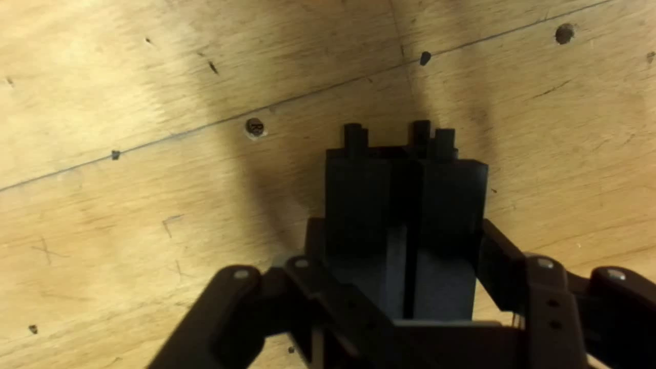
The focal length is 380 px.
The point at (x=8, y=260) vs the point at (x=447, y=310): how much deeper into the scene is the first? About 4.5 cm.
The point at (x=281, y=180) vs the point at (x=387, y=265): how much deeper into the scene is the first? About 5.1 cm.
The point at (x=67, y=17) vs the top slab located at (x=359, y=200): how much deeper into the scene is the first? About 2.5 cm.
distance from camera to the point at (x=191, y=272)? About 20.7 cm.
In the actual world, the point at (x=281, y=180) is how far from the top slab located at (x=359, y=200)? About 6.6 cm.
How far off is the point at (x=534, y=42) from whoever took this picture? About 18.6 cm.
